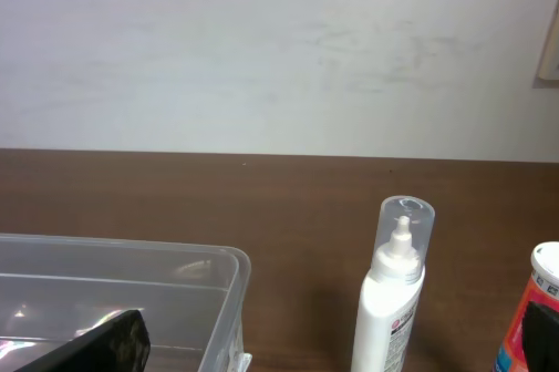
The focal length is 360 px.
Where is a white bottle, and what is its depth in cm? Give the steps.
Pixel: (393, 281)
Endpoints: (360, 291), (415, 304)
Size in the image = √((415 − 360)² + (304 − 291)²) = 57 px
Physical size ≈ 3.4 cm
Depth = focal length × physical size / size in the image = 360 × 3.4 / 57 = 21.5 cm
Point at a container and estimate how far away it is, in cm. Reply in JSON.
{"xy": [53, 283], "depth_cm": 25.4}
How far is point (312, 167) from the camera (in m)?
0.584
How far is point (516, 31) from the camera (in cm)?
52.4
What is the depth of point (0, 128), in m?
0.610
